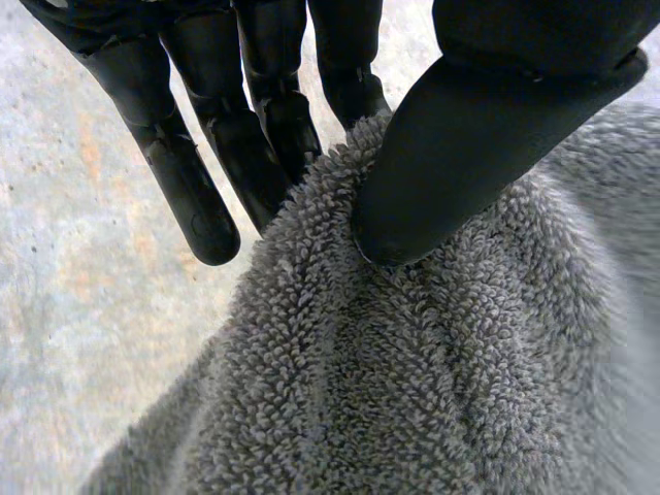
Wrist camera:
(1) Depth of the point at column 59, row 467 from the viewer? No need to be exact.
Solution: roughly 53cm
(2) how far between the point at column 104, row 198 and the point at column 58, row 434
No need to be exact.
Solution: roughly 33cm
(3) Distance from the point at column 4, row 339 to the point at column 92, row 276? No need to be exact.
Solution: roughly 13cm
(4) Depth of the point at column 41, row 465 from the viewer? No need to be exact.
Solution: roughly 53cm
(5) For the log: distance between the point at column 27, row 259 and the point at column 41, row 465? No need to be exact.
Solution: roughly 27cm
